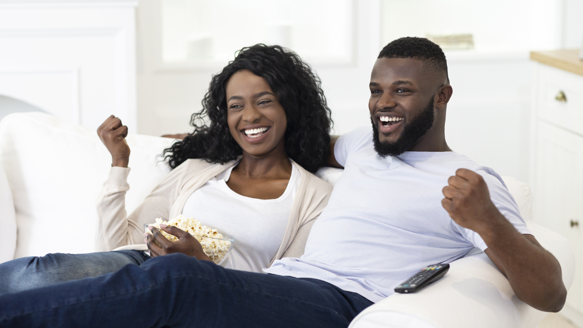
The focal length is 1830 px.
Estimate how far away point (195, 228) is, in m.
4.057
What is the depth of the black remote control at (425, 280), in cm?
379.1
